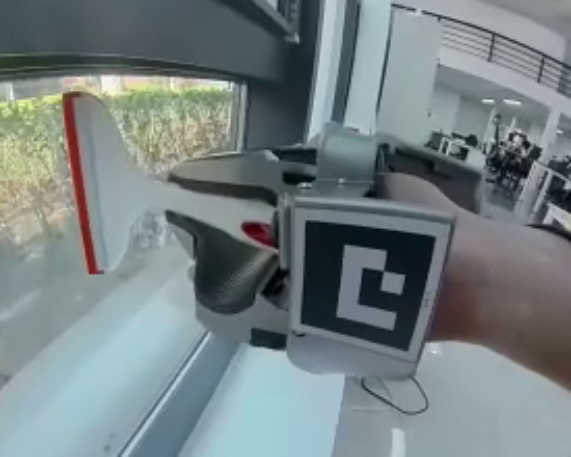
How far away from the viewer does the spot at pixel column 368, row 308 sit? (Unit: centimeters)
roughly 11.5 cm
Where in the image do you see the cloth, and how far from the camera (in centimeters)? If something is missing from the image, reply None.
None
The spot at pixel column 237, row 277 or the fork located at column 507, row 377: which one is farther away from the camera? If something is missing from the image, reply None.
None
